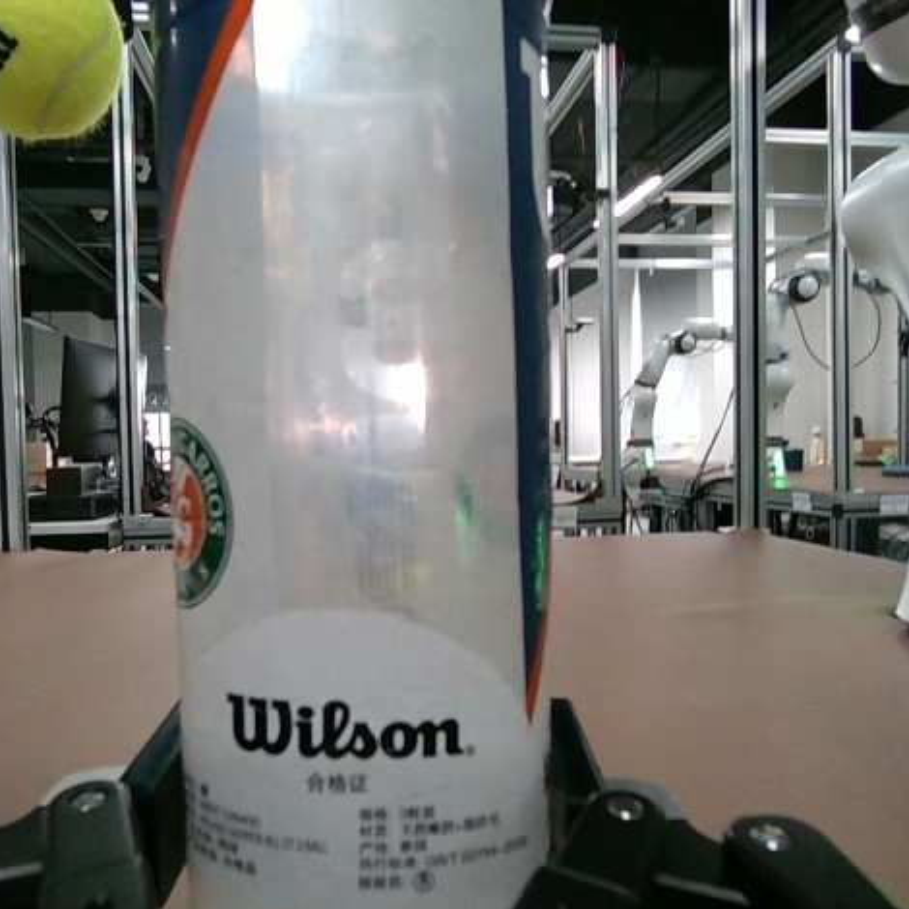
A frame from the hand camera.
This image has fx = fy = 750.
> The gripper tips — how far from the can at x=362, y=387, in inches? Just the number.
3.7
